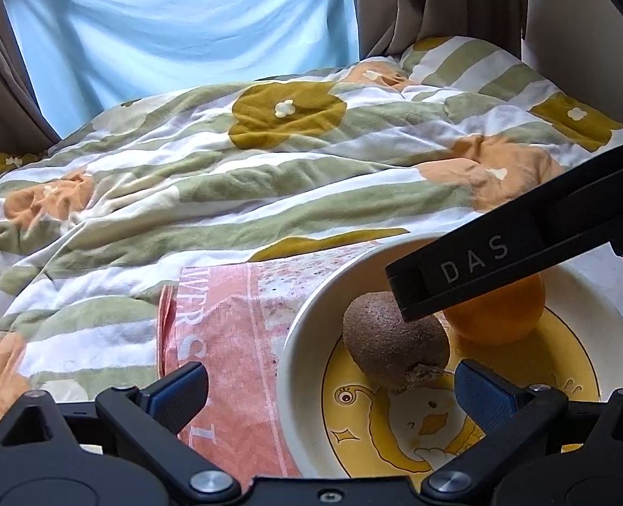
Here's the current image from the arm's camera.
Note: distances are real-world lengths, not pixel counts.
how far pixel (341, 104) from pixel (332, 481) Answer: 0.839 m
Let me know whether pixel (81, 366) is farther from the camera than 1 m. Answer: No
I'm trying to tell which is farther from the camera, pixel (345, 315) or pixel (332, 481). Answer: Pixel (345, 315)
